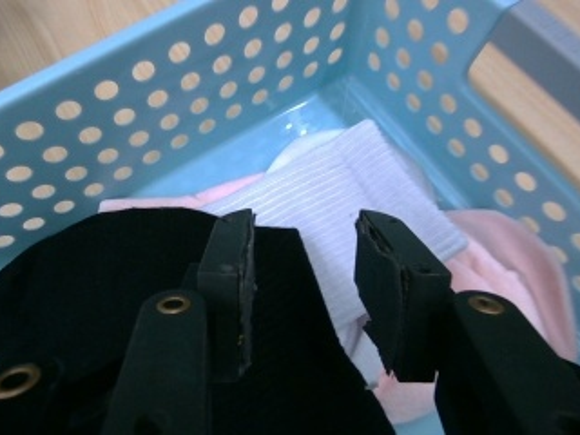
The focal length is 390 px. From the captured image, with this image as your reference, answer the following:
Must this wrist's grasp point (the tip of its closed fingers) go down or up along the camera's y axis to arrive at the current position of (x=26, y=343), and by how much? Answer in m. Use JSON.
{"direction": "down", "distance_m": 0.044}

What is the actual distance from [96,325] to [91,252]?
0.106ft

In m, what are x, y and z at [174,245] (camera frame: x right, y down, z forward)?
(-0.047, 0.011, 0.158)

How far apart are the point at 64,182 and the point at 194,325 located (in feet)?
0.423

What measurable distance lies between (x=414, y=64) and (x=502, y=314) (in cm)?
13.9

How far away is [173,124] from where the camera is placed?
17.1 centimetres

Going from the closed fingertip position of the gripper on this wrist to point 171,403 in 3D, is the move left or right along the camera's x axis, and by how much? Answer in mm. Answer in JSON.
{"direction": "left", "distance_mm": 18}

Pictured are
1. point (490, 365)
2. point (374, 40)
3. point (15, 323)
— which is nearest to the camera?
point (490, 365)

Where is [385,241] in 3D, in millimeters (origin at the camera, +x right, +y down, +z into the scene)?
(21, 6, 90)

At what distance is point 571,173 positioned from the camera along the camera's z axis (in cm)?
20.6

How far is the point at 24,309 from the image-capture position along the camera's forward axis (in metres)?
0.160

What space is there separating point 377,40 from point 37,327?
0.197 meters

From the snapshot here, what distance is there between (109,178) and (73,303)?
0.057m

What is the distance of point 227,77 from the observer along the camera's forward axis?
0.169 m

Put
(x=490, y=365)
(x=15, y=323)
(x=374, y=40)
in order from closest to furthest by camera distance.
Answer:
1. (x=490, y=365)
2. (x=15, y=323)
3. (x=374, y=40)

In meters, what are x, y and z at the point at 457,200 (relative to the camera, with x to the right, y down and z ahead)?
(0.080, -0.008, 0.192)

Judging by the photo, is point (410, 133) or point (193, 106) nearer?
point (193, 106)

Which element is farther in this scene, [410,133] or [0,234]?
[410,133]

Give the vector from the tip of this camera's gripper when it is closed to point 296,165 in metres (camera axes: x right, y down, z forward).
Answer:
(-0.001, -0.031, 0.061)

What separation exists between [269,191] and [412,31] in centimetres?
9.1

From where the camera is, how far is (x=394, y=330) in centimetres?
8.0

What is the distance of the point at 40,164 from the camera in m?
0.146

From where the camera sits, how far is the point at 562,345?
161 millimetres

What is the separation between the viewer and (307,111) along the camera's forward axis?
0.214 meters

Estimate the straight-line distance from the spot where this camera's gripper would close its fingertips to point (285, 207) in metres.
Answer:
0.055

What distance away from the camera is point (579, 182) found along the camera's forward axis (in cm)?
20.4

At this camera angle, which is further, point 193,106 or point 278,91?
point 278,91
